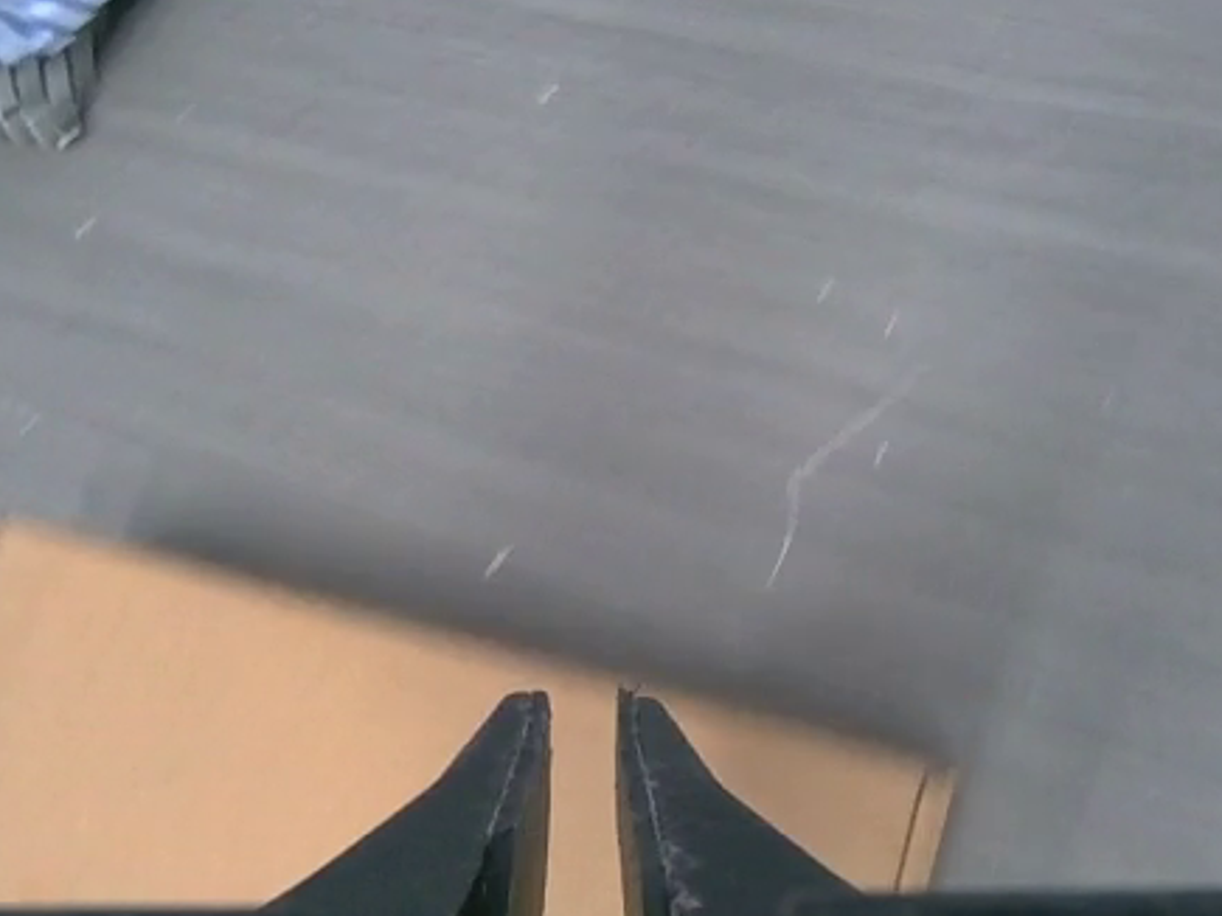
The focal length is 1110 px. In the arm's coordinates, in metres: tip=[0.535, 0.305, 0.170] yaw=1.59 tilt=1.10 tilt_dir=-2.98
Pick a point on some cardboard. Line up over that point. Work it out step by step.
Cardboard: pixel (158, 731)
Spot straight below the gripper: (741, 755)
Gap right in the image ≈ -0.136 m
Gap up in the image ≈ 0.005 m
Image right, in the arm's axes = (cos(yaw), sin(yaw)) = (cos(1.59), sin(1.59)) = (-0.019, 1.000)
Image up, in the arm's axes = (-sin(yaw), cos(yaw)) = (-1.000, -0.019)
Move = gap right × image right + gap up × image up = -0.136 × (-0.019, 1.000) + 0.005 × (-1.000, -0.019) = (-0.002, -0.136) m
Goal = tip + move = (0.535, 0.305) + (-0.002, -0.136) = (0.533, 0.169) m
Length of the move = √((-0.002)² + (-0.136)²) = 0.136 m
Lined up already (within 0.02 m)? 0.136 ≥ 0.02, so no
